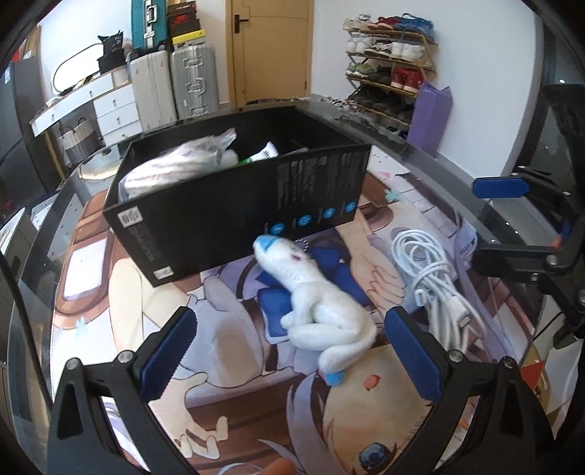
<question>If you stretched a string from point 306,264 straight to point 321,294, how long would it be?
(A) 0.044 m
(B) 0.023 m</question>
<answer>(B)</answer>
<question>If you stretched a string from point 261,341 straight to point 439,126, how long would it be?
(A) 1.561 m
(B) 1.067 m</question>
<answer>(A)</answer>
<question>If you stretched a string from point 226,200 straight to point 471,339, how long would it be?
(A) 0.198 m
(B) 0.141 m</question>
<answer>(A)</answer>
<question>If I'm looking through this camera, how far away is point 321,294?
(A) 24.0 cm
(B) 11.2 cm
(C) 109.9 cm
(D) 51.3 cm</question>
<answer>(B)</answer>
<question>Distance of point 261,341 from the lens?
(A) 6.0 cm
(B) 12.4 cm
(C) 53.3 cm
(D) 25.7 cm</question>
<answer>(B)</answer>
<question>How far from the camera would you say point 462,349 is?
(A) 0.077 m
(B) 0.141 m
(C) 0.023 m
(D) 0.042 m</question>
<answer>(A)</answer>
